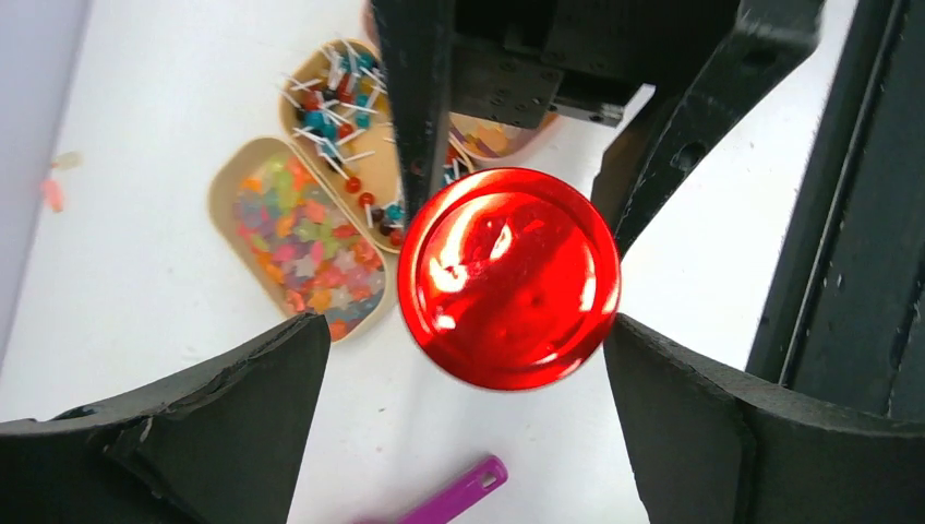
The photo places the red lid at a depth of 12.9 cm.
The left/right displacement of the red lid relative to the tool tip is 1.3 cm to the right.
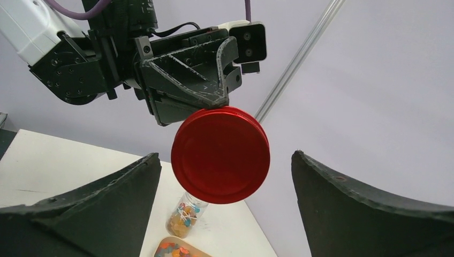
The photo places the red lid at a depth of 14.4 cm.
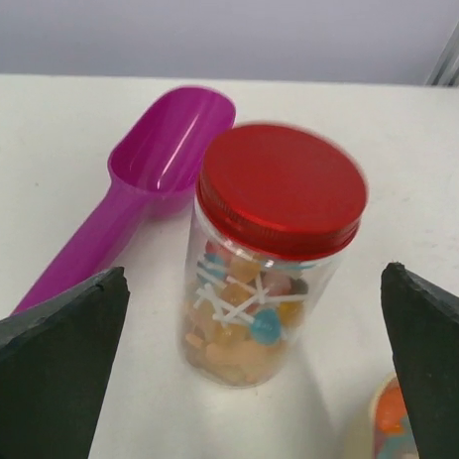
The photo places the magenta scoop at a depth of 29.5 cm.
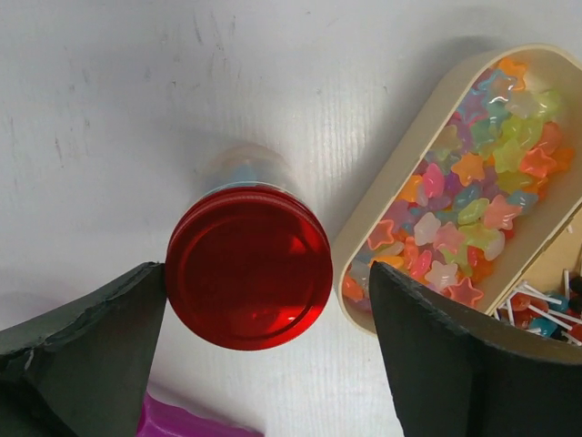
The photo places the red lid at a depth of 13.7 cm.
